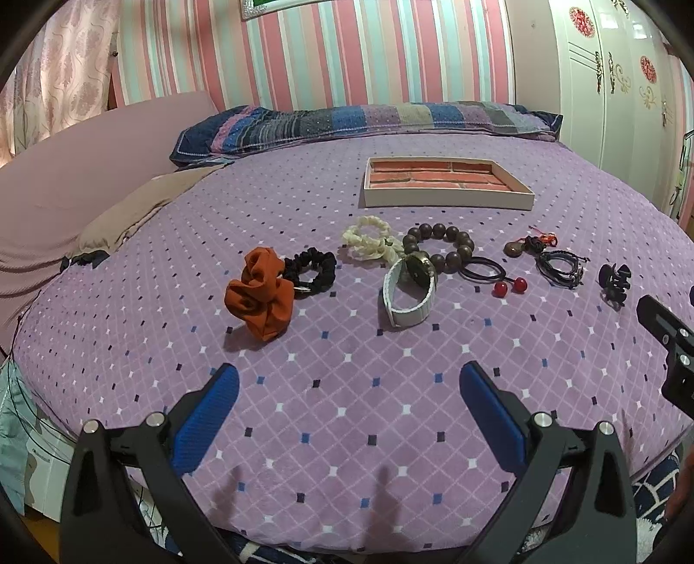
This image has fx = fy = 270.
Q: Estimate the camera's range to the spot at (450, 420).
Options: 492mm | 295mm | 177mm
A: 177mm
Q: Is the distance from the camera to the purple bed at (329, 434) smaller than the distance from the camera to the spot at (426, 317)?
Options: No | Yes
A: Yes
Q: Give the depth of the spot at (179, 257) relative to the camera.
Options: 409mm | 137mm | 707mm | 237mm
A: 409mm
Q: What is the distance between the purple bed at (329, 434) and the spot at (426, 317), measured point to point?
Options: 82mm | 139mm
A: 139mm
